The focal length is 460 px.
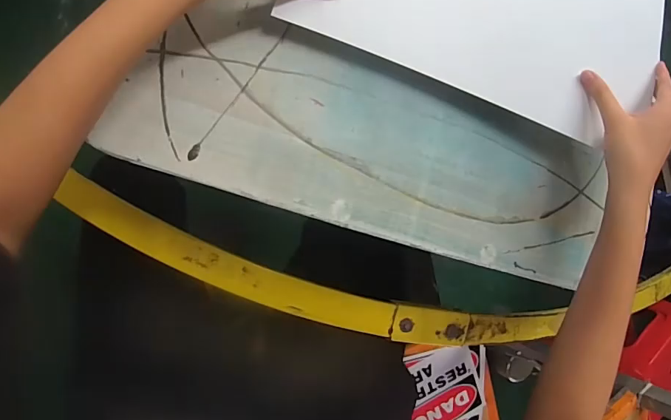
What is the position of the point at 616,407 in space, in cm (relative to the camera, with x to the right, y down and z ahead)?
(46.1, 32.6, 58.0)

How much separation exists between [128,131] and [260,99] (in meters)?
0.104

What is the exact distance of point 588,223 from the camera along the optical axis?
1.368 ft

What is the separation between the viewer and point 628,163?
0.997 ft

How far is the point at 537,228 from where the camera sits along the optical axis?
400 mm

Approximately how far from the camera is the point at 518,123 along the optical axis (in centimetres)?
39.3

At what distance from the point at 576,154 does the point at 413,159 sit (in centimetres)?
18.5

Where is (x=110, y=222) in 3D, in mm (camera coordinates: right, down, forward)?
(-234, 17, 436)

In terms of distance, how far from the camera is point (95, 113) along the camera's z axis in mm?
243

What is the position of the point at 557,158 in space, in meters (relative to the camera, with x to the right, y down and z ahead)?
(0.219, -0.045, 0.405)

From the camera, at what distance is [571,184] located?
0.408m

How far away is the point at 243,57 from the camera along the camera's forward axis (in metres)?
0.328

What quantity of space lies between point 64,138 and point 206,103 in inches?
4.84

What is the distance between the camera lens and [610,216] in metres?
0.325

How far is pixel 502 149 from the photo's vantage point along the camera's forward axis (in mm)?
390
